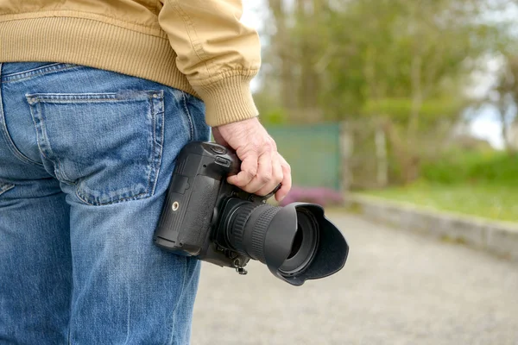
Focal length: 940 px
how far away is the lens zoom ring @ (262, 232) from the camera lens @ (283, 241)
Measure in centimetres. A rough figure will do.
4 centimetres
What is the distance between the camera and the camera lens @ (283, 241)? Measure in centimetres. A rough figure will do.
121 centimetres
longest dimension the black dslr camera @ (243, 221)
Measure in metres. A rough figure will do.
0.26 metres
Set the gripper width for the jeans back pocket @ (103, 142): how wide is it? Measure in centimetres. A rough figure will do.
15 centimetres
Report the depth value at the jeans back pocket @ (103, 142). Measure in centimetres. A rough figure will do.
121 centimetres
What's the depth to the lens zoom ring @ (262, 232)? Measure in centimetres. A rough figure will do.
124 centimetres
